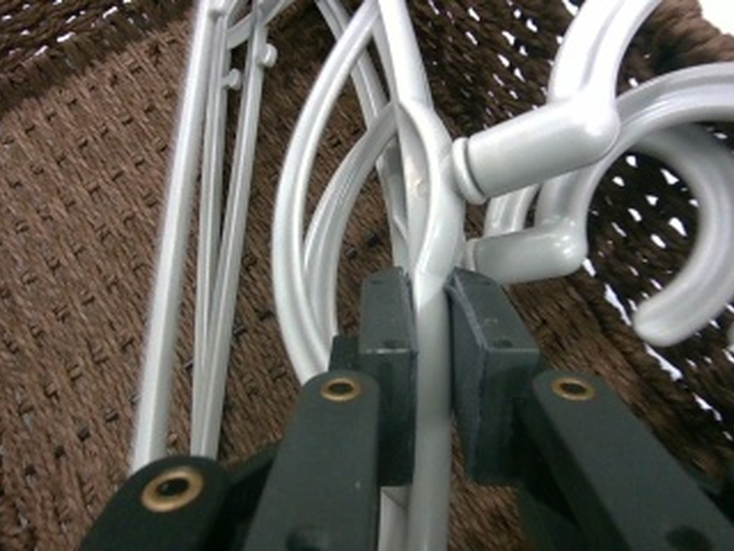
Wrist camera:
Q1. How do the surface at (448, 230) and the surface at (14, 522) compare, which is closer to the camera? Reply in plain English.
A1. Comparing the surface at (448, 230) and the surface at (14, 522), the smaller distance from the camera belongs to the surface at (448, 230).

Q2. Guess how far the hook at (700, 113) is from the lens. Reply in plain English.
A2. The estimated depth of the hook at (700, 113) from the camera is 3.5 inches.

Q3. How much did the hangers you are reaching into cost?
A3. I can't tell what they cost from the picture.

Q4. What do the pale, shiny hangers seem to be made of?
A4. They seem to be made of plastic.

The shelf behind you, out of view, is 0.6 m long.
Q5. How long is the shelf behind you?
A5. 0.6 m

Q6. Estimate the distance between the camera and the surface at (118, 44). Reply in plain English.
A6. From where the picture was taken, the surface at (118, 44) is about 10.3 inches away.

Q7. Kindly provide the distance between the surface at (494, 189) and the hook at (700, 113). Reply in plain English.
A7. Measured point to point, the surface at (494, 189) and the hook at (700, 113) are 1.6 inches apart.

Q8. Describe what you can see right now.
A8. My dark gripper jaws are closed around part of a silvery-grey hanger, with more hangers lying in a brown woven basket.

